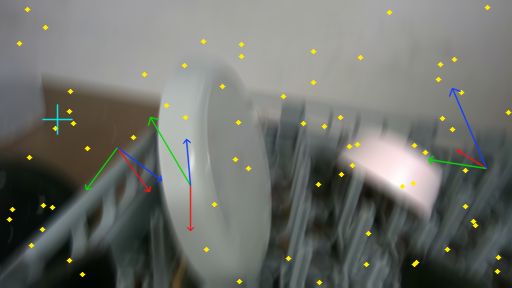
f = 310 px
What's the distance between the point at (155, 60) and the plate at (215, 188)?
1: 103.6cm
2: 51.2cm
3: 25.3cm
2
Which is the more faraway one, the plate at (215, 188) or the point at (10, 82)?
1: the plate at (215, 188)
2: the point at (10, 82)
2
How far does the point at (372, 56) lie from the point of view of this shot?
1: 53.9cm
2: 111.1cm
1
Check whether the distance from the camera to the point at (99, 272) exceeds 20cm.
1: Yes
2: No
2
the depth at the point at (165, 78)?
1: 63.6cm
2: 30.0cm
1
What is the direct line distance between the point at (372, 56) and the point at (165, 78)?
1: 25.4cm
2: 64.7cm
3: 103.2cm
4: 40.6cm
4
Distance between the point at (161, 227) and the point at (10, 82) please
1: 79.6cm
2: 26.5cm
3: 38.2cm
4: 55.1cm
3
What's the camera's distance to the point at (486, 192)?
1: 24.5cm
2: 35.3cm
2
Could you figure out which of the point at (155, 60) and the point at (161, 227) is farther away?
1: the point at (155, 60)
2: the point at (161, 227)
1
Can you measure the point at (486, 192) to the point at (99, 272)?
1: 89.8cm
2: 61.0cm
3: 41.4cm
3
